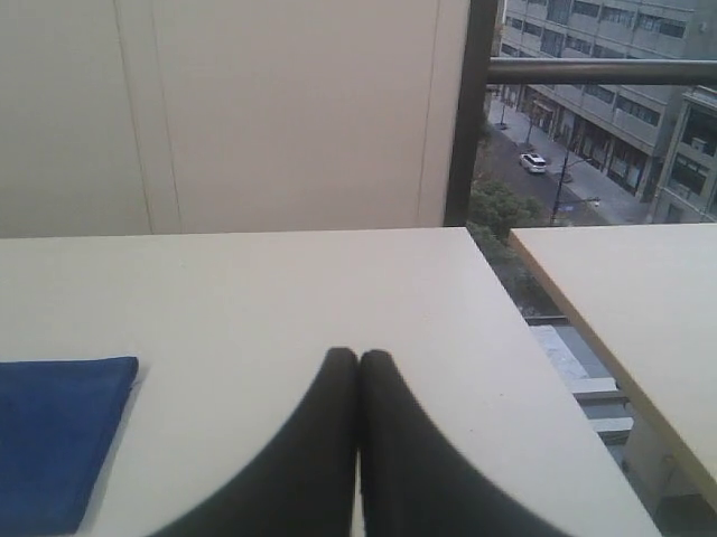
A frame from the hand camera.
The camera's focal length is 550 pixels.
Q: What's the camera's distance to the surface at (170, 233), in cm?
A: 94.1 centimetres
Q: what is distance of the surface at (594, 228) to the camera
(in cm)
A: 86.2 centimetres
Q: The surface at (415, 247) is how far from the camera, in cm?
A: 79.5 centimetres
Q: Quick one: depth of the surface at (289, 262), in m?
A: 0.753 metres
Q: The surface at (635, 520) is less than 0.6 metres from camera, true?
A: Yep
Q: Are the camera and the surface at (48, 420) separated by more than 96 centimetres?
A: Nope
